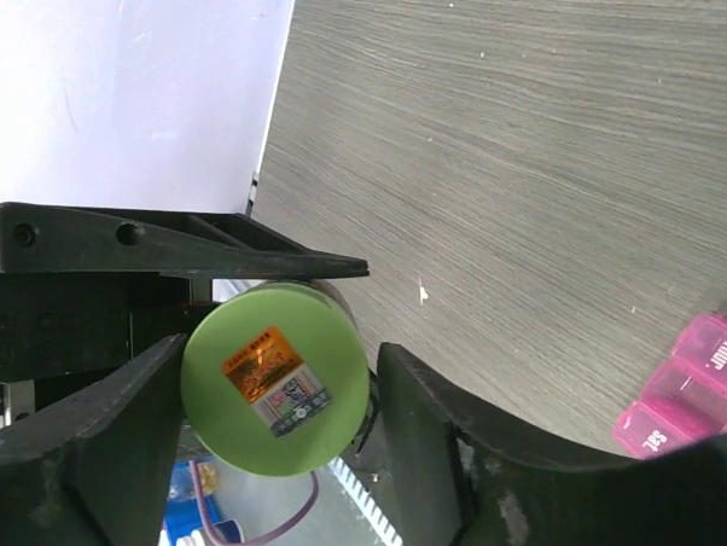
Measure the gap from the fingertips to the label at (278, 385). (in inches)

0.7 in

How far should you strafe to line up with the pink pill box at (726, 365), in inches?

right: 8.3 in

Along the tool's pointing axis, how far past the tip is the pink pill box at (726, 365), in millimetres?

49 mm

